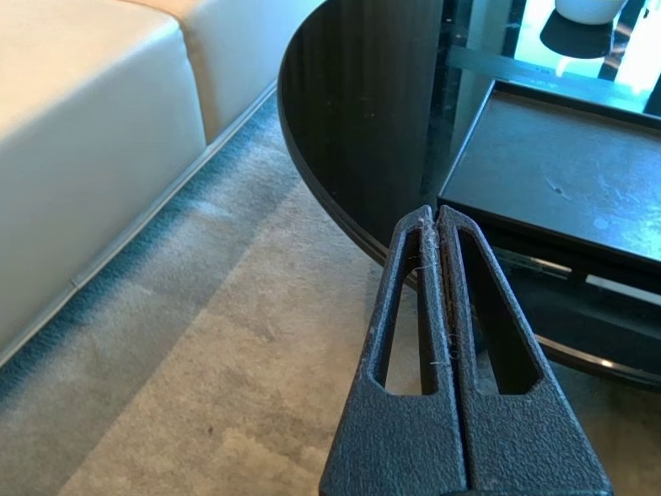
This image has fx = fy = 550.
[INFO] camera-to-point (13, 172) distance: 0.728 m
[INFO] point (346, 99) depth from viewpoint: 0.688 m
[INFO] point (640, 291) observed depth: 0.468 m
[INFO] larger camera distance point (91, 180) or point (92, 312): point (92, 312)
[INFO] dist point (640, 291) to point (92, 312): 0.925 m
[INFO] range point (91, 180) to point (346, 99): 0.422 m
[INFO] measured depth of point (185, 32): 0.975 m
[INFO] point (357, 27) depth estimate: 0.817 m
